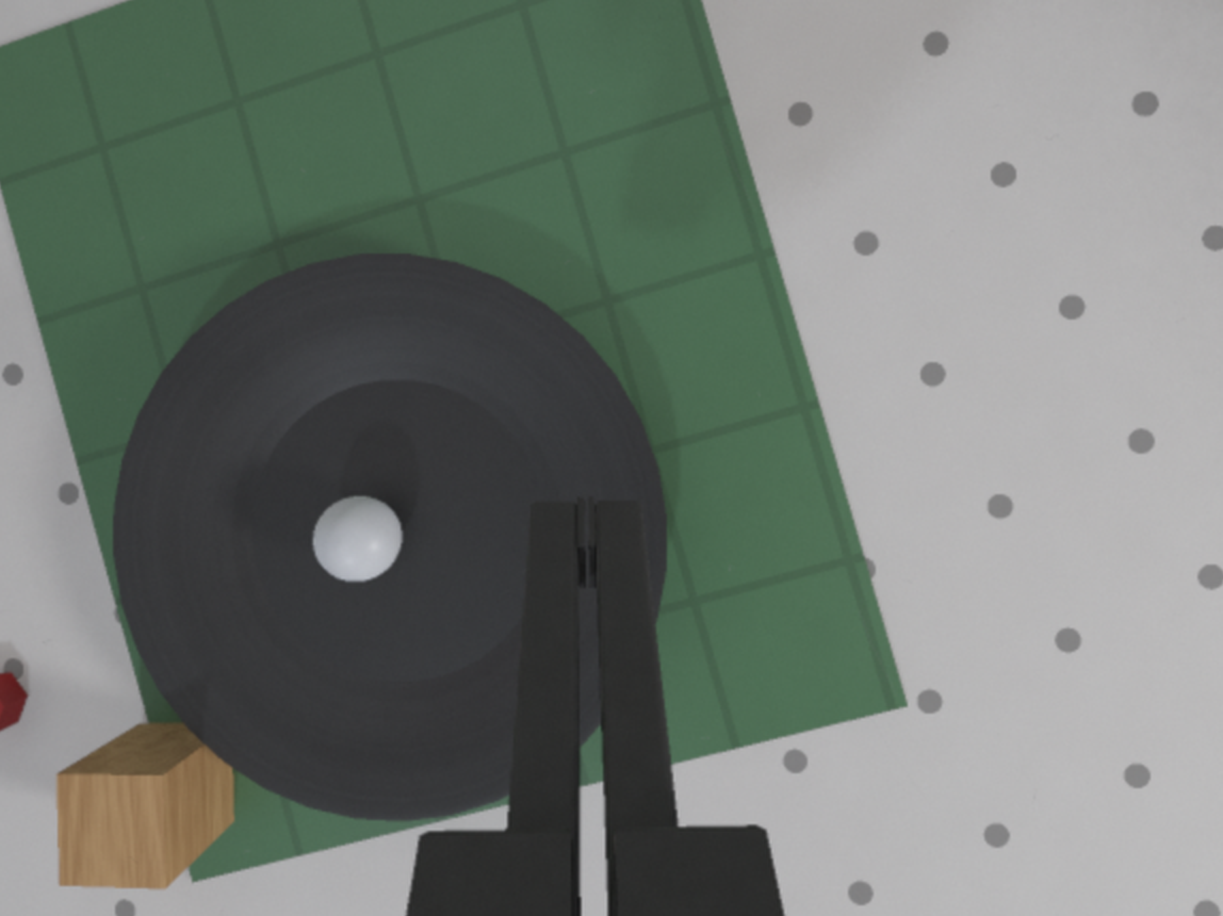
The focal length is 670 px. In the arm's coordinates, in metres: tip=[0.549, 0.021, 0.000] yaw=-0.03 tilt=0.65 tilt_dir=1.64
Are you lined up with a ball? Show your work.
Ball: pixel (356, 537)
Where the gripper would land if lowered vertically: (599, 490)
Error right in the image ≈ -0.075 m
Error up in the image ≈ -0.012 m
Image right, in the arm's axes = (cos(yaw), sin(yaw)) = (cos(-0.03), sin(-0.03)) = (1.000, -0.030)
Image up, in the arm's axes = (-sin(yaw), cos(yaw)) = (0.030, 1.000)
Move = error right × image right + error up × image up = -0.075 × (1.000, -0.030) + (-0.012) × (0.030, 1.000) = (-0.075, -0.010) m
Target = tip + move = (0.549, 0.021) + (-0.075, -0.010) = (0.474, 0.011) m
Distance to move = √((-0.075)² + (-0.010)²) = 0.076 m
Lined up (within 0.02 m)? 0.076 ≥ 0.02, so no
